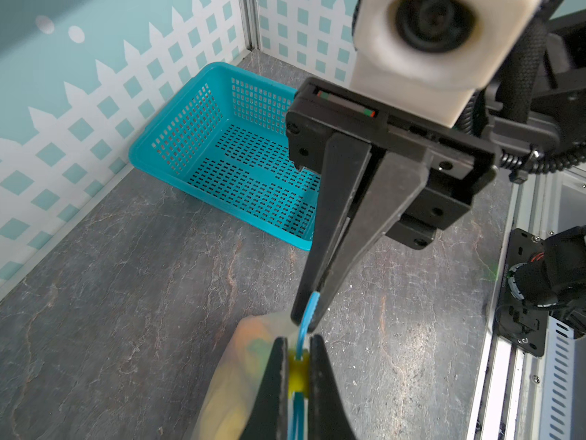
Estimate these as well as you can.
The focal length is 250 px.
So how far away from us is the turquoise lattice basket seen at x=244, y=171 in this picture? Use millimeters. 510 mm
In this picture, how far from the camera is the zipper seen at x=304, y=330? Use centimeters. 9.3 cm
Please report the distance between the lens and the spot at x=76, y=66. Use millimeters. 391 mm
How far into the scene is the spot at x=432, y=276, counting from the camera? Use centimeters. 43.4 cm
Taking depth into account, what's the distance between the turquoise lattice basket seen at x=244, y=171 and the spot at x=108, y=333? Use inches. 13.4 in
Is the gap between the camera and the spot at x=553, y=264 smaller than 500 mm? yes
